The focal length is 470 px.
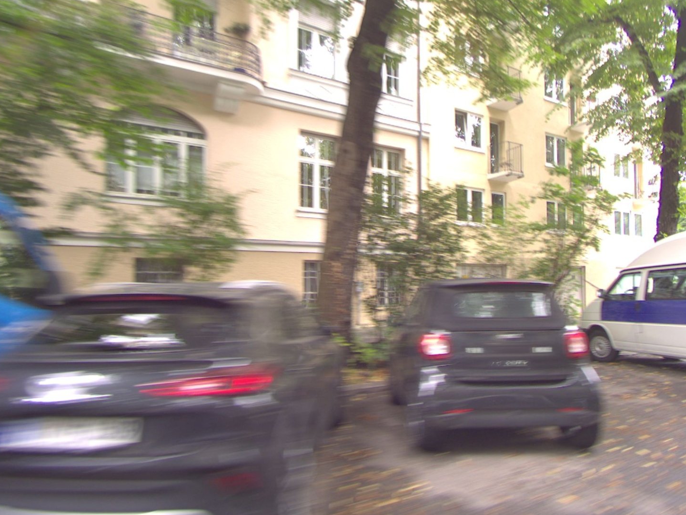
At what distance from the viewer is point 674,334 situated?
25.7 ft

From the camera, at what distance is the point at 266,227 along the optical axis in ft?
44.2

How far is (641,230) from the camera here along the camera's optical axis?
986 inches

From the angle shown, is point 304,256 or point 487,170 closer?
point 304,256

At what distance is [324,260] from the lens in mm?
7713

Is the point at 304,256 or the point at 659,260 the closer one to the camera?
the point at 659,260

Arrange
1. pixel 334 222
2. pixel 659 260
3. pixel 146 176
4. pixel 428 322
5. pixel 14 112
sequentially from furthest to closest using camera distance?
pixel 146 176
pixel 659 260
pixel 334 222
pixel 14 112
pixel 428 322

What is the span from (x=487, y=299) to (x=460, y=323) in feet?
1.47

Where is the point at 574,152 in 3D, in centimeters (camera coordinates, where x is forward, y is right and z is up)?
(1045, 509, 222)

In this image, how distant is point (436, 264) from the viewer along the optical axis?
30.6 ft

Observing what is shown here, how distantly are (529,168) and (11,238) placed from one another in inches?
778

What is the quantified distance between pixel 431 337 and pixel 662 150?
13.9 meters

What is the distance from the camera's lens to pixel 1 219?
346cm

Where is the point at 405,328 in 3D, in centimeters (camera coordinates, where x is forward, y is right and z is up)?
(460, 61, -67)

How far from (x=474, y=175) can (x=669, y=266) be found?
34.2 ft

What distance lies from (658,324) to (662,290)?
70 centimetres

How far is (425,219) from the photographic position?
860 cm

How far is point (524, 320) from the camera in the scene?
414 cm

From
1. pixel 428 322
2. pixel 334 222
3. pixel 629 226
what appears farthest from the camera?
pixel 629 226

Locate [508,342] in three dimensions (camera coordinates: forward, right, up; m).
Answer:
(3.96, 1.39, -0.68)

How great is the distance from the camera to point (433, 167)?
55.8 ft

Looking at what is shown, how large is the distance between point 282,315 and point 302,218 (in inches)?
432

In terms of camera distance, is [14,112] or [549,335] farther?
[14,112]
